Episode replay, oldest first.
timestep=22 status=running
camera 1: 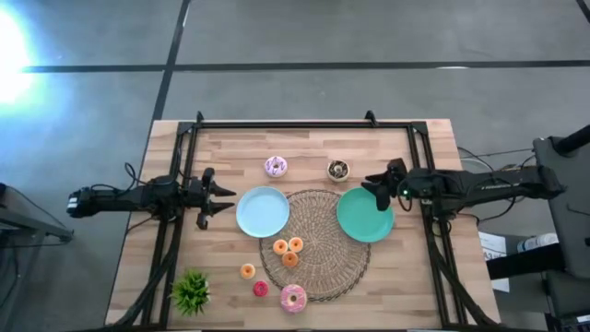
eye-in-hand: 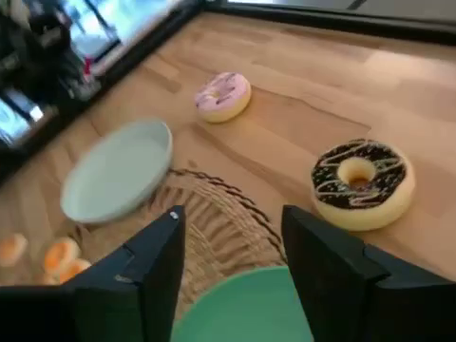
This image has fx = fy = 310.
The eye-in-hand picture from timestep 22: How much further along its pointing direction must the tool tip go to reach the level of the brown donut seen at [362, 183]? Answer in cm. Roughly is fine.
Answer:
Approx. 14 cm.
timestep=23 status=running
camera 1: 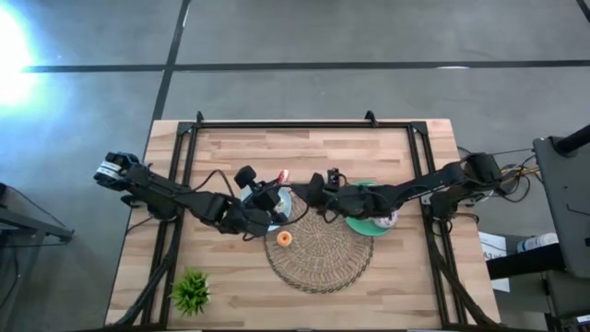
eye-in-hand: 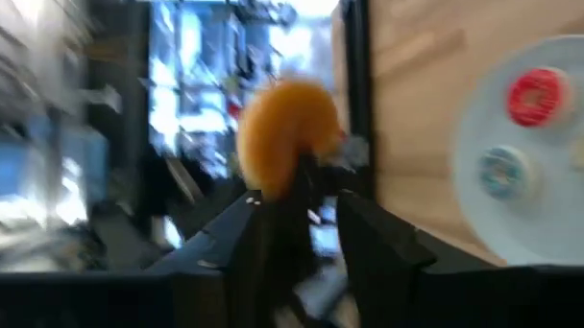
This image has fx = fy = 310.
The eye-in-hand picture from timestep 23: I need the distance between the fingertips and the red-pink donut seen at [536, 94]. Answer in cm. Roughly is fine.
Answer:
25 cm.
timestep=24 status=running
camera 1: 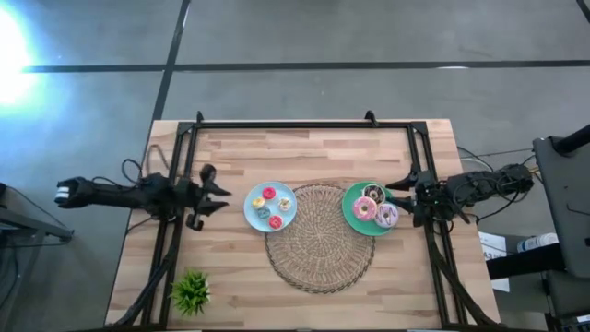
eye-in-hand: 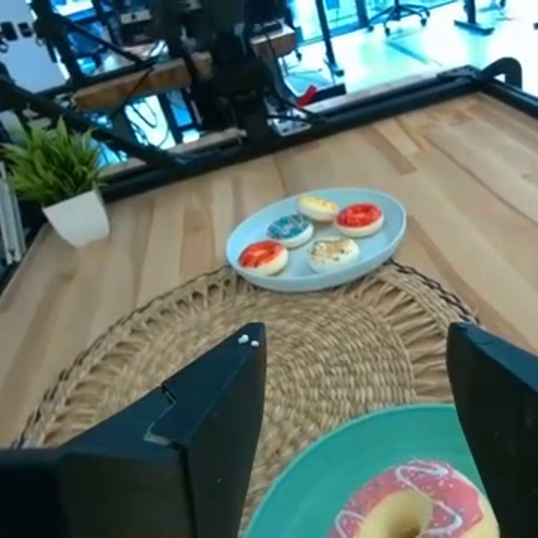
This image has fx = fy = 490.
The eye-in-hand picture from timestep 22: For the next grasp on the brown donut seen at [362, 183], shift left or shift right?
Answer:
Going by the photo, right.
